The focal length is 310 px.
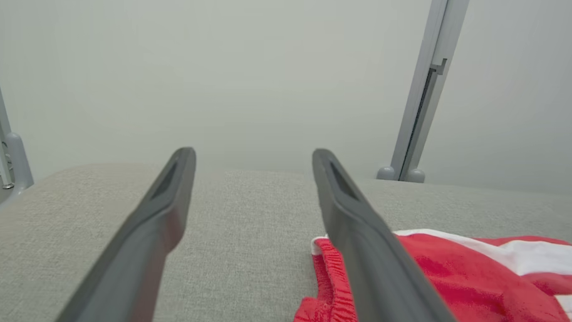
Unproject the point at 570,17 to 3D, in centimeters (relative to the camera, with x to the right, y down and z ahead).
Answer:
(55.6, -27.9, 59.1)

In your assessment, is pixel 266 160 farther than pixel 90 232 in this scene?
Yes

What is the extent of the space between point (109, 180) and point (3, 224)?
124 mm

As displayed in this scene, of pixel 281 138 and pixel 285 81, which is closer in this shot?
pixel 285 81

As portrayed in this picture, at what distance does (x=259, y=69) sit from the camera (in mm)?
653

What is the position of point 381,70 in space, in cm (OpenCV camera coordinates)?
(20.2, -19.1, 65.0)

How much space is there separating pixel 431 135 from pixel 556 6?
33.4cm

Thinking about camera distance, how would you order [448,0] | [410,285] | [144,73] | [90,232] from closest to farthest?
[410,285], [90,232], [448,0], [144,73]

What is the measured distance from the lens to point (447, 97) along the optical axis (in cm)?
67.5

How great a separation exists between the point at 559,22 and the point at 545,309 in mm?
647

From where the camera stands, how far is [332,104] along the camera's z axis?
686 mm

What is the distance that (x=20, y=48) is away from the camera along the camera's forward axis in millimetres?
634

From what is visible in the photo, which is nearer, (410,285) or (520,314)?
(410,285)

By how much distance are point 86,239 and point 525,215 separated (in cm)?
50.5

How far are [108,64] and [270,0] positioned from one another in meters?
0.390

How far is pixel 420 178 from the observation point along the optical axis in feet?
2.500

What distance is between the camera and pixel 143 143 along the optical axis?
744mm

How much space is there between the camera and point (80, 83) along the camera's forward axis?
2.202 feet

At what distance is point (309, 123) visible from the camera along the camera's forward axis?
2.325ft

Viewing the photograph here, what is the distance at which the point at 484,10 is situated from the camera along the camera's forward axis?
59.1cm

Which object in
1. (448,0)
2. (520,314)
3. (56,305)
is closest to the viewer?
(520,314)

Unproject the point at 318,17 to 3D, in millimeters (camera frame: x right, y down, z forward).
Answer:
(67, -288, 601)

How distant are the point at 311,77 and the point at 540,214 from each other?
0.443 metres
